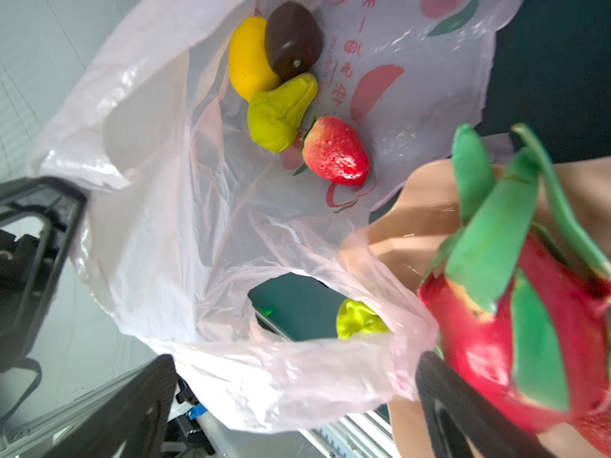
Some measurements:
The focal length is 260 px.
Query: Moving the dragon fruit at (527, 341) toward the knobbly green fruit at (277, 107): is that a move to the left or to the right in this view? Return JSON.
Result: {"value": "left"}
Query: Should the gripper move down or up in the image to line up with the knobbly green fruit at (277, 107)? Return JSON.
Result: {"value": "up"}
Query: Look at the dragon fruit at (527, 341). Is the knobbly green fruit at (277, 107) closer to the camera than that, or farther? Return JSON.
Result: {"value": "farther"}
Query: In the image, should the knobbly green fruit at (277, 107) move up or down to reach the dragon fruit at (527, 341)? Return JSON.
Result: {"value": "down"}
